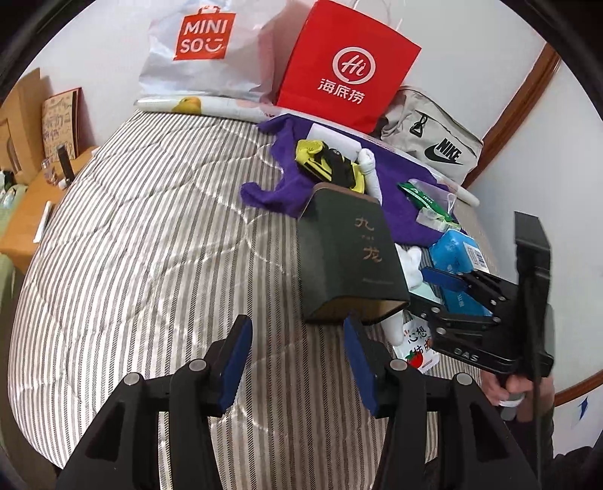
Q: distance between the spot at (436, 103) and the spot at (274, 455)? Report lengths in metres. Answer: Looks like 0.677 m.
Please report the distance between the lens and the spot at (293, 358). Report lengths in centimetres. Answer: The camera is 18.1 cm from the spot at (293, 358).
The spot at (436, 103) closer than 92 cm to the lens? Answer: yes
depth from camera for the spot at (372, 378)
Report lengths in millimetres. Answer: That's 72 mm.
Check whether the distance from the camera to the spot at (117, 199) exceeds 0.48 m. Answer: no
